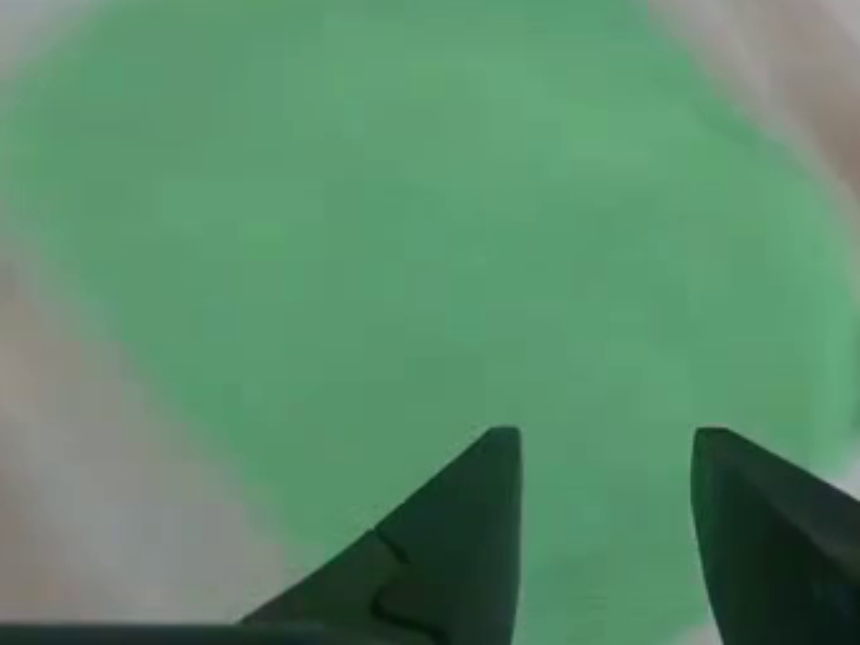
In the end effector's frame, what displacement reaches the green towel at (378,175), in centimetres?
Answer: left by 5.1 cm, up by 1.4 cm and forward by 12.0 cm
